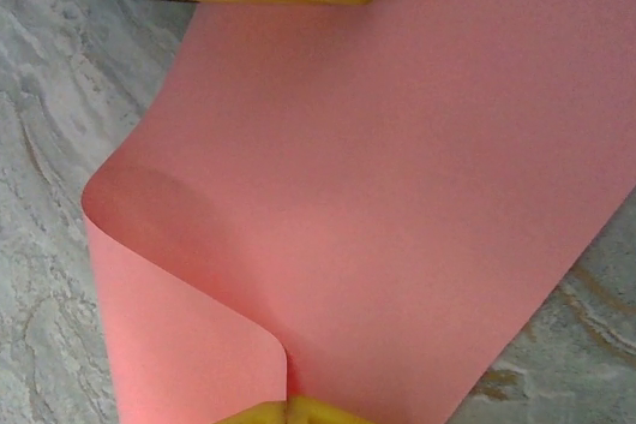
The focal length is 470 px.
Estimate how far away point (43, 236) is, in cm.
14.5
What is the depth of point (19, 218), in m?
0.152
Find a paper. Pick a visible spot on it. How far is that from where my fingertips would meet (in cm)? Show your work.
Where the fingertips would meet: at (286, 423), depth ≈ 9.3 cm
Paper: at (355, 191), depth ≈ 9.2 cm
Forward = object depth - fingertip depth = 9.2 - 9.3 = -0.1 cm
Right of the fingertips ≈ 1.4 cm
Down from the fingertips ≈ -4.6 cm
Straight-line distance = √(forward² + right² + down²) = √((-0.1)² + 1.4² + (-4.6)²) = 4.8 cm
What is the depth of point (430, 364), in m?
0.086
